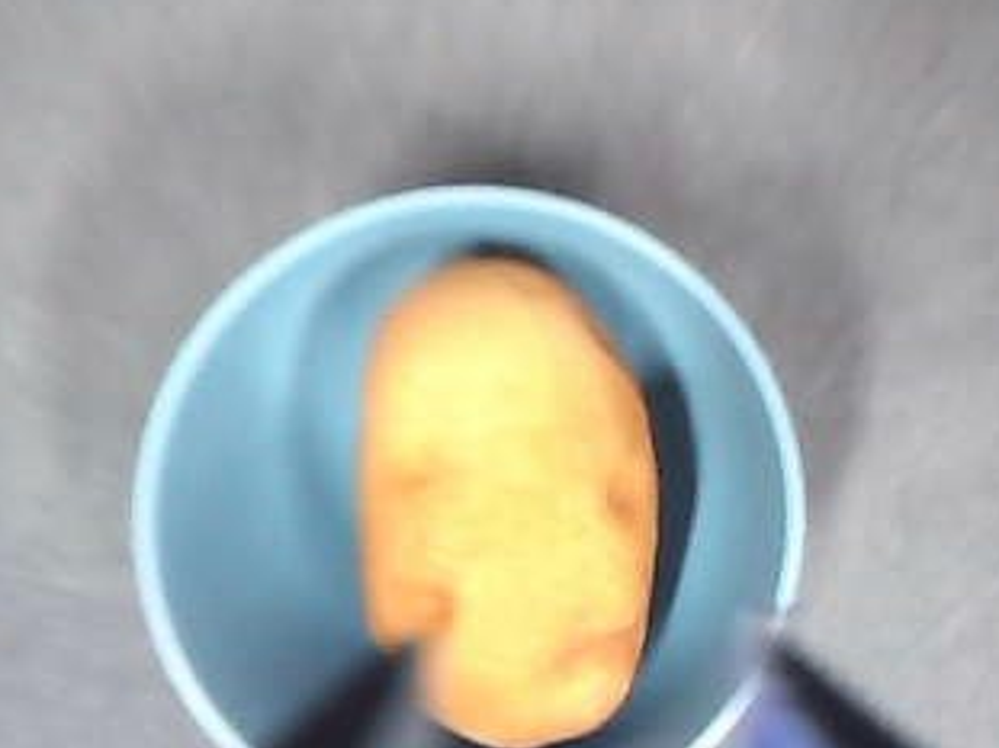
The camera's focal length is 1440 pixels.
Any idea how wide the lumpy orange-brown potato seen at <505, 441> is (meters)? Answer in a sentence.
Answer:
The real-world width of the lumpy orange-brown potato seen at <505, 441> is close to 0.05 meters.
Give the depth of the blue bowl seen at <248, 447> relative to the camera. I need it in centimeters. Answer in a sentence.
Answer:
In camera coordinates, the blue bowl seen at <248, 447> has a depth of 28 centimeters.
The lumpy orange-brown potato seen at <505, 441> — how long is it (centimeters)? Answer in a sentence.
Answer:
Physically, the lumpy orange-brown potato seen at <505, 441> is about 9 centimeters in length.
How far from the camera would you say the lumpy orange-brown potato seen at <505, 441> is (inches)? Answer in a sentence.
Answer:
The lumpy orange-brown potato seen at <505, 441> appears at a camera distance of 10 inches.
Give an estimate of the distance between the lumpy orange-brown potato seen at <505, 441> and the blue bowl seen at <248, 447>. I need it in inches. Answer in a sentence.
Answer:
The distance of the lumpy orange-brown potato seen at <505, 441> from the blue bowl seen at <248, 447> is about 2 inches.
